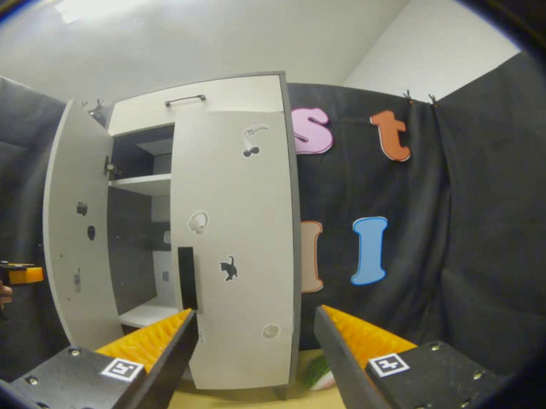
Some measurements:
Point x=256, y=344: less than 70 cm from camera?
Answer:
yes
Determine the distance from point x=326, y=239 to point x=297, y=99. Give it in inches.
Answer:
27.4 in
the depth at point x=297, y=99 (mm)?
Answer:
916 mm
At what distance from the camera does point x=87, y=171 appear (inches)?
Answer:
16.2 in
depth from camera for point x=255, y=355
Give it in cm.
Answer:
42.5 cm
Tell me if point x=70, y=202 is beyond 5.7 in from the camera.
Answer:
yes
